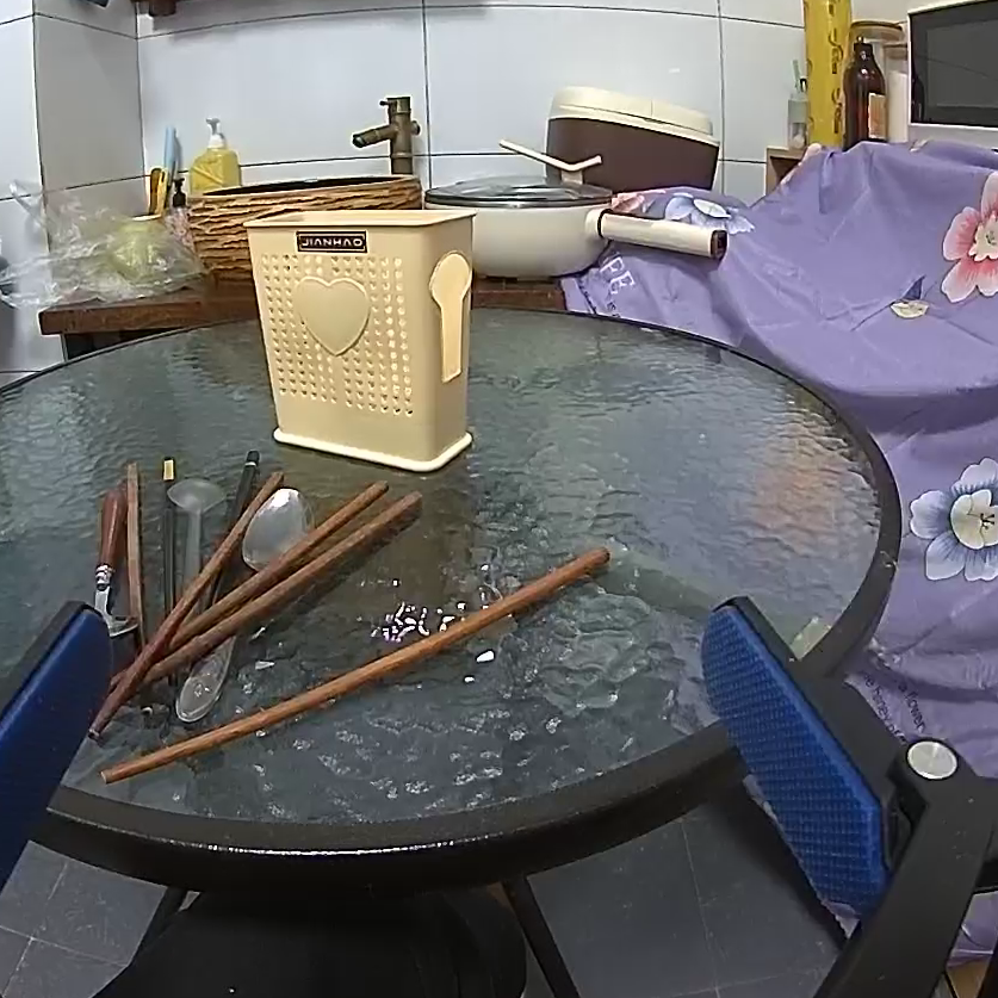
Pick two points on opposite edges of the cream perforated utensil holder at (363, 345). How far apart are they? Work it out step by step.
True span ~ 14.0 cm
Edge pixels: (264, 341), (472, 340)
Apparent span = sqrt((472 - 264)**2 + (341 - 340)**2) = 208 px
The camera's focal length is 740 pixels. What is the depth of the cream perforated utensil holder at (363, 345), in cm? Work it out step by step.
Depth = focal length * true span / apparent span = 740 * 14.0 / 208 = 49.8 cm
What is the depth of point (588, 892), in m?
0.764
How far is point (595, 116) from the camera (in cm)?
110.9
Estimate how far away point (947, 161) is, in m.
0.756
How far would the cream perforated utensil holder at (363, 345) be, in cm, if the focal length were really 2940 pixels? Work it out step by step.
Depth = focal length * true span / apparent span = 2940 * 14.0 / 208 = 197.9 cm
